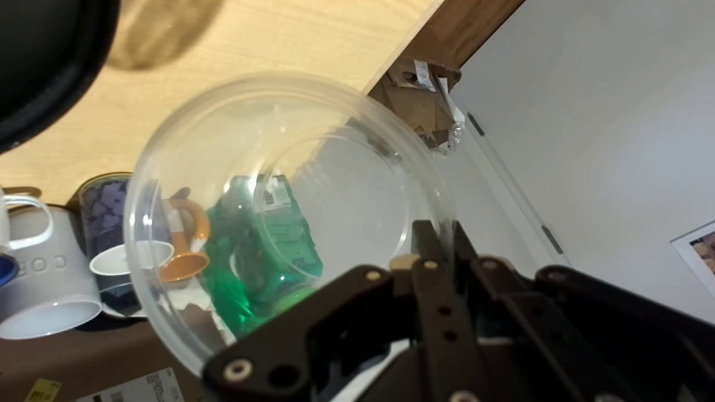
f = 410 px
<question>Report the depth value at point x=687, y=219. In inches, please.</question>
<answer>61.3</answer>
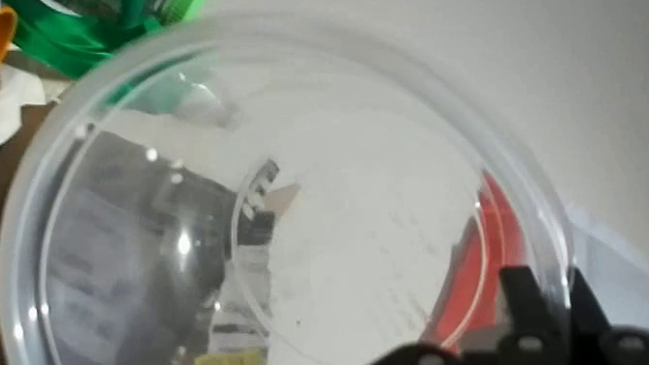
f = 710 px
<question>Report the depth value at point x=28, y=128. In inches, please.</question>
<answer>27.7</answer>
